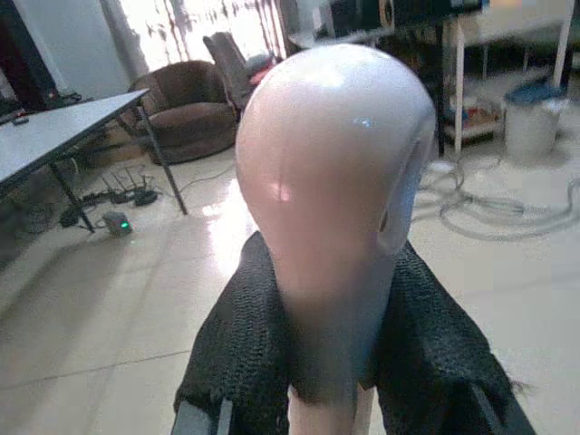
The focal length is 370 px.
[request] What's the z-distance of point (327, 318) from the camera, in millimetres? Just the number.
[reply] 62
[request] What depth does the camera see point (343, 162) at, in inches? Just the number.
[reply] 2.5
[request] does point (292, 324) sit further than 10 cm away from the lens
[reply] No
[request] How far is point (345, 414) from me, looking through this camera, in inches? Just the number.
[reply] 3.3
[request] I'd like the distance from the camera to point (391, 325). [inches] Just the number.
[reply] 2.9
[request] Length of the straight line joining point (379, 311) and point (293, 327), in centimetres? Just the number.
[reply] 1.5
